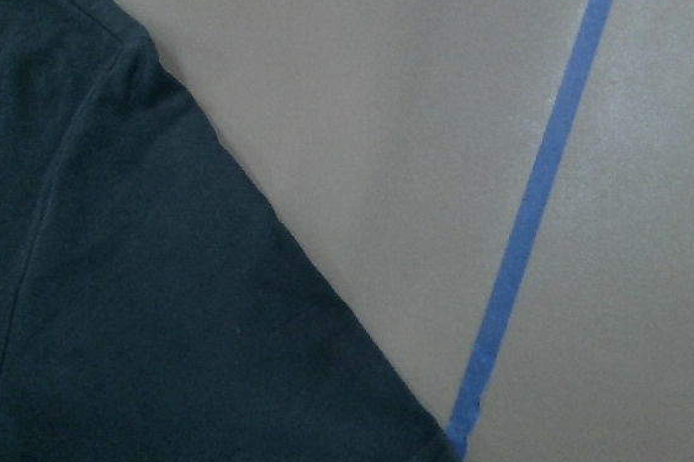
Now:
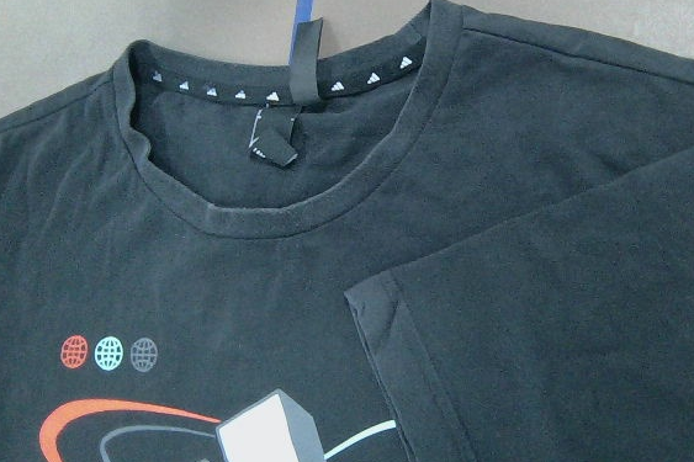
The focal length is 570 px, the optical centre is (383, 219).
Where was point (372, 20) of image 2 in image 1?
out of view
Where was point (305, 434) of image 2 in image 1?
out of view
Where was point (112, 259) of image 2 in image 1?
out of view
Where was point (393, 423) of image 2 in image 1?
out of view
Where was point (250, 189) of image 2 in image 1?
out of view
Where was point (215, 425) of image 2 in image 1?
out of view
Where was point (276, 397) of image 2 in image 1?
out of view
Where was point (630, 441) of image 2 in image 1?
out of view
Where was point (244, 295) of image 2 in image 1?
out of view
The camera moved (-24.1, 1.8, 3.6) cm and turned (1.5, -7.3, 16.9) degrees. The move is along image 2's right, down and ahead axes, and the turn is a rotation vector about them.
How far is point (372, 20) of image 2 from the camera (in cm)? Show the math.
In image 1: out of view, so can't triangulate
Depth by eye ~ 31.3 cm
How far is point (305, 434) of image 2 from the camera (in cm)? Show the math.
In image 1: out of view, so can't triangulate
Depth by eye ~ 26.8 cm
